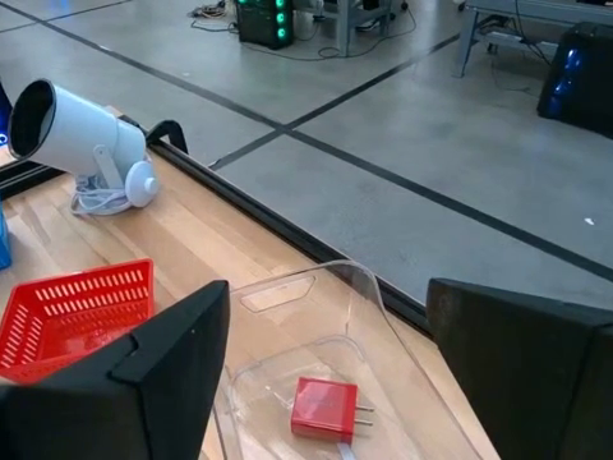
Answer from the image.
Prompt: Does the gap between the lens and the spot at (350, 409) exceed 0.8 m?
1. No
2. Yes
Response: 1

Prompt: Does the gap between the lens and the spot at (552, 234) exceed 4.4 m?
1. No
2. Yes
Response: 1

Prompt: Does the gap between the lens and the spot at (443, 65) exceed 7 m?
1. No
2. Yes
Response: 1

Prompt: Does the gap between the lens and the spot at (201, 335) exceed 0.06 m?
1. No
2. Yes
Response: 2

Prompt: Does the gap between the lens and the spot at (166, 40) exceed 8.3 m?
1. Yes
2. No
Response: 2

